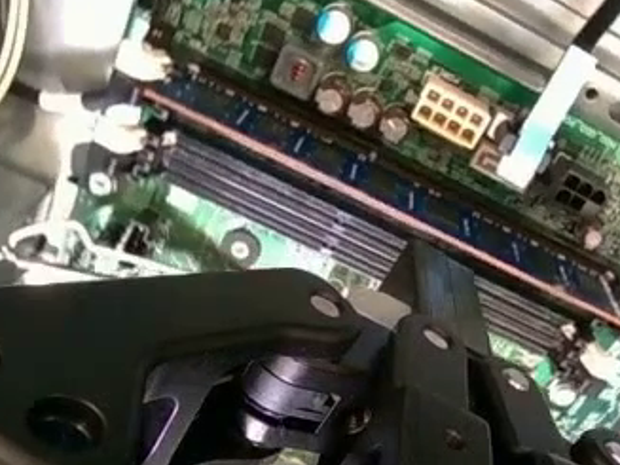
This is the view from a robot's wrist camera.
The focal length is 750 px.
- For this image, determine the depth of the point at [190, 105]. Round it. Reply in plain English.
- Looks like 18 cm.
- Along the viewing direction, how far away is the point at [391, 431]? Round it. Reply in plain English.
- Depth: 9 cm.
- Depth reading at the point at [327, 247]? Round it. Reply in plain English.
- 22 cm.
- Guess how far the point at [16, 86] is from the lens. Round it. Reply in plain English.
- I'd estimate 22 cm.
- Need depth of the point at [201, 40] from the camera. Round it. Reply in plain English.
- Close to 21 cm.
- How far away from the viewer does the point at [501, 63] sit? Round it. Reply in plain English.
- Its depth is about 21 cm.
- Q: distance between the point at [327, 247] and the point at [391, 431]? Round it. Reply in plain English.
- They're about 13 cm apart.
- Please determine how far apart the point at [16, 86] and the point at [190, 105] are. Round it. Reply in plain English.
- Straight line: 7 cm.
